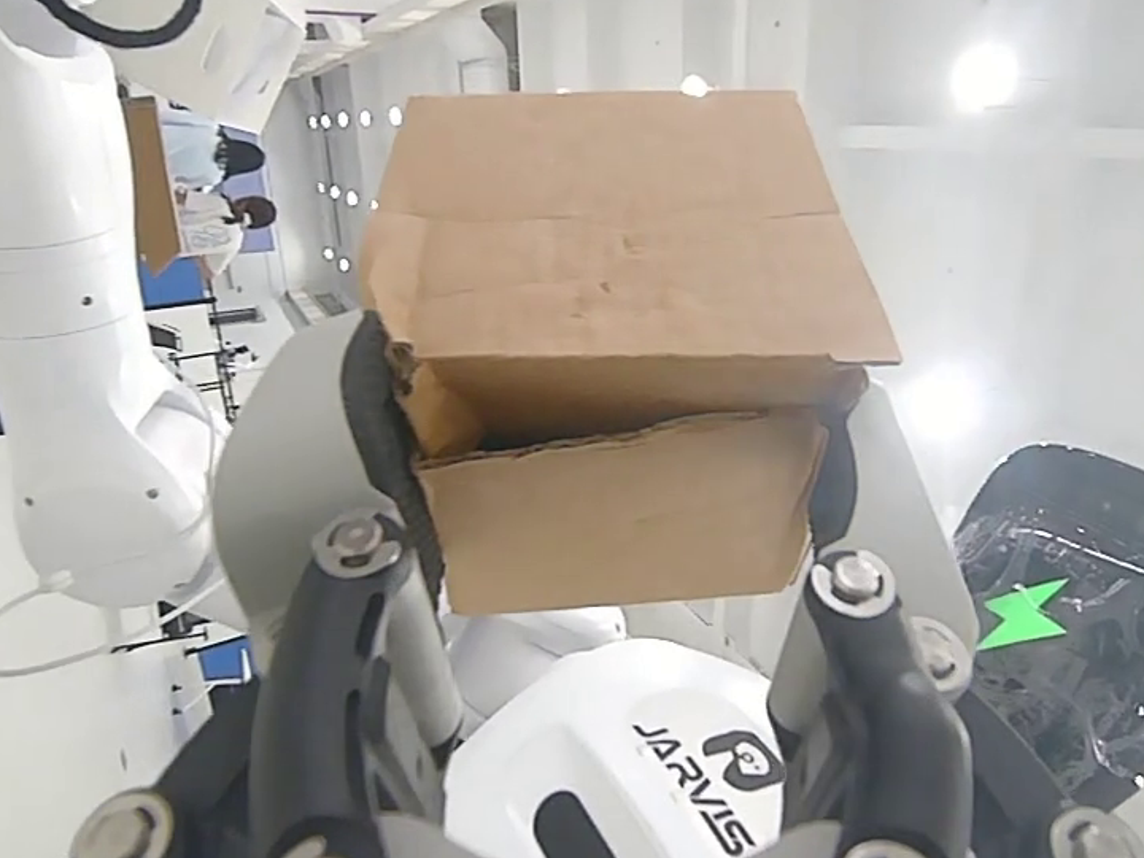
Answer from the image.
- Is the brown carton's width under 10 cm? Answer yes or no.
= yes
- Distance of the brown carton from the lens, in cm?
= 11.3
